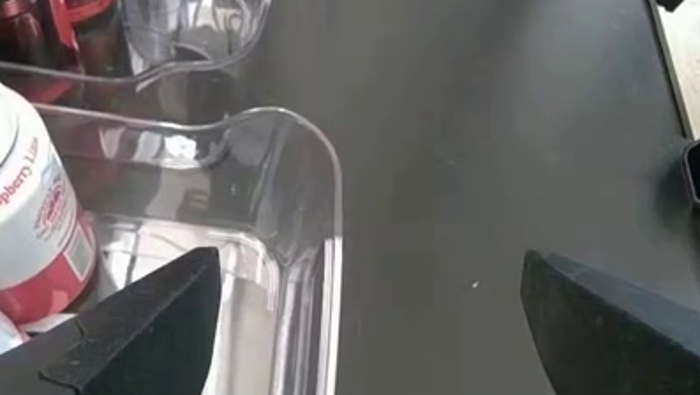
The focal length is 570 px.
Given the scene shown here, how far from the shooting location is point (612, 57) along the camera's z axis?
438mm

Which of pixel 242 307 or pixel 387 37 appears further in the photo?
pixel 387 37

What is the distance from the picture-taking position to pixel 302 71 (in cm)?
37.1

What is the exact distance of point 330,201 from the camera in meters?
0.217

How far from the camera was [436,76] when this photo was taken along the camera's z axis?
391 millimetres

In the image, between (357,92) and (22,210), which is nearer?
(22,210)

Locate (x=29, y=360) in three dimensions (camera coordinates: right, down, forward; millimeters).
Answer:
(-37, 19, 64)

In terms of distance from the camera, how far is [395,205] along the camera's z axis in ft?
1.111

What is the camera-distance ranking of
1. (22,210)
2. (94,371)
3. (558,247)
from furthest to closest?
(558,247) > (22,210) > (94,371)

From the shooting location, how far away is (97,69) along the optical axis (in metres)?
0.338

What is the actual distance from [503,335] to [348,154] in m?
0.136

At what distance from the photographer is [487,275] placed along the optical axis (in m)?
0.330

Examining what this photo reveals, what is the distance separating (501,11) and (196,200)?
27.5 centimetres

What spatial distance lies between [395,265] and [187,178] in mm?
126

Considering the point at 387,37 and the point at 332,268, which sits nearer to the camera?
the point at 332,268

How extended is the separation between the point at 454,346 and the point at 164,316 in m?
0.250

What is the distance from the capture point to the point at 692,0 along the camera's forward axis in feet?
5.847

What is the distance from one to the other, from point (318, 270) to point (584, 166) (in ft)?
0.776

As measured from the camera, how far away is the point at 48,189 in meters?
0.198

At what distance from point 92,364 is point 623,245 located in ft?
1.164

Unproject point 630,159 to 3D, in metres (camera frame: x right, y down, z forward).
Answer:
(0.190, -0.026, 0.394)

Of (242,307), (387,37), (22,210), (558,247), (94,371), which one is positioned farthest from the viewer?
(387,37)

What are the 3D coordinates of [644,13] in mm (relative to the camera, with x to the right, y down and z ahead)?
(241, -151, 471)
